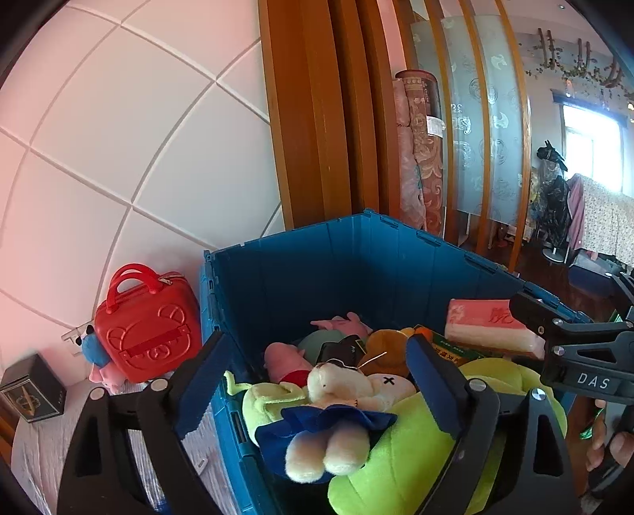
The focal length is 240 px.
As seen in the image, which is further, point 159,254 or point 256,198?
point 256,198

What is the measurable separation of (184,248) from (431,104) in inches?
43.23

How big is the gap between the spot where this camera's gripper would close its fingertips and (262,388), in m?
0.067

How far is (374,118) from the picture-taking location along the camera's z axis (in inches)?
28.19

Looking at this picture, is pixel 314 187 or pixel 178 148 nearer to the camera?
pixel 178 148

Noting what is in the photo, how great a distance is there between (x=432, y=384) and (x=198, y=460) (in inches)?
19.50

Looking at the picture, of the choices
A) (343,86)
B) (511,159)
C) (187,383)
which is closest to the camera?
(187,383)

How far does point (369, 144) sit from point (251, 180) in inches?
15.48

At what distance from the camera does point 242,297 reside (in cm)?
52.0

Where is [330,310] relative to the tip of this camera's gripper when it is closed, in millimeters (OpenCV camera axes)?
(39, 82, 501)

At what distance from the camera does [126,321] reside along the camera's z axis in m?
0.421

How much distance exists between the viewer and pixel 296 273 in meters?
0.561

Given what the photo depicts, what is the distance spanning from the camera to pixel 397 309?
535mm

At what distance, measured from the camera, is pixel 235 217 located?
68.7cm

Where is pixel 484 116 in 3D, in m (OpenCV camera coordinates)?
(0.753, -0.669, 0.736)

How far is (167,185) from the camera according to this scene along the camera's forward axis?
1.748 ft

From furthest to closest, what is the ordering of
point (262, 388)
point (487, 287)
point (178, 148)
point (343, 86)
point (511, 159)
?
point (511, 159)
point (343, 86)
point (178, 148)
point (487, 287)
point (262, 388)

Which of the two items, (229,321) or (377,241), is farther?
(377,241)

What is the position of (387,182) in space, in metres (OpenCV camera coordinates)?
(0.261, -0.302, 0.820)

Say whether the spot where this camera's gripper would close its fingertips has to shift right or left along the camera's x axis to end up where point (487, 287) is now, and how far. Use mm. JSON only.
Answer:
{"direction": "right", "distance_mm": 268}

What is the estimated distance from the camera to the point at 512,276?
269mm

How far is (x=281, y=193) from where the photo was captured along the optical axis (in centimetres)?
67.9

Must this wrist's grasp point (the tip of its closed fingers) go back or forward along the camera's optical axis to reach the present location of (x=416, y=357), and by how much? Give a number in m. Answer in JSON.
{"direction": "back", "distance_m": 0.034}

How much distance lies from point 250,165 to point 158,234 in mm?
331

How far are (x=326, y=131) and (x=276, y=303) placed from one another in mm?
490

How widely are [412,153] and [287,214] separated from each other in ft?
2.014

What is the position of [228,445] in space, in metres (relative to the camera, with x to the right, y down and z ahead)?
(-0.067, 0.137, 0.141)
